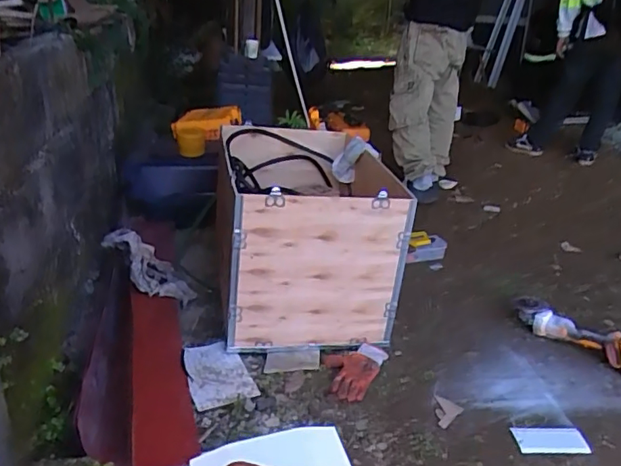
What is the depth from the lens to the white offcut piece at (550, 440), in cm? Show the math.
Edges: (515, 440), (586, 441)
Actual size across the line of sight ≈ 16.4 cm
Size in the image = √((586 - 515)² + (441 - 440)²) = 71 px
Focal length ≈ 540 px
Distance = focal length × actual size / size in the image = 540 × 16.4 / 71 = 124.7 cm
